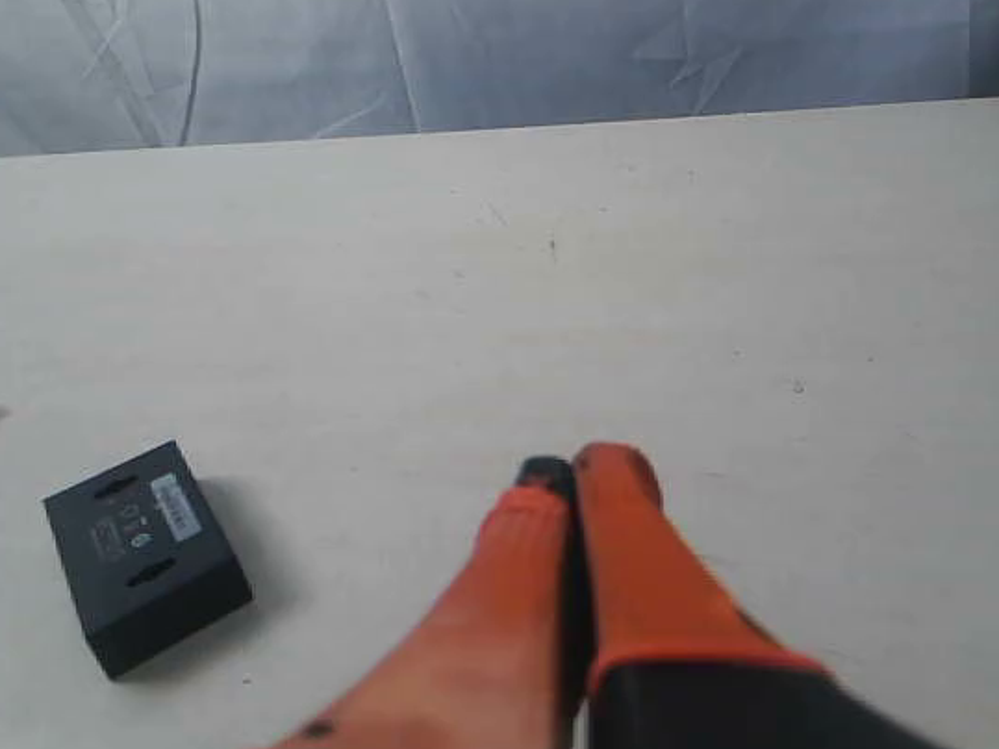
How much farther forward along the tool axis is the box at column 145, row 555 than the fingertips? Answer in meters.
roughly 0.179 m
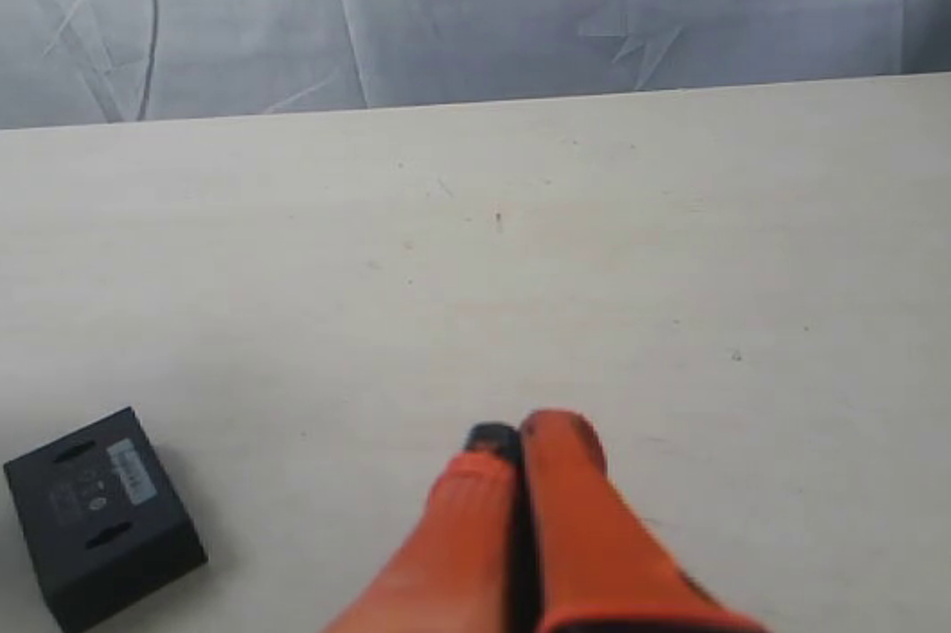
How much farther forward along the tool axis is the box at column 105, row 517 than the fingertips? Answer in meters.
roughly 0.179 m
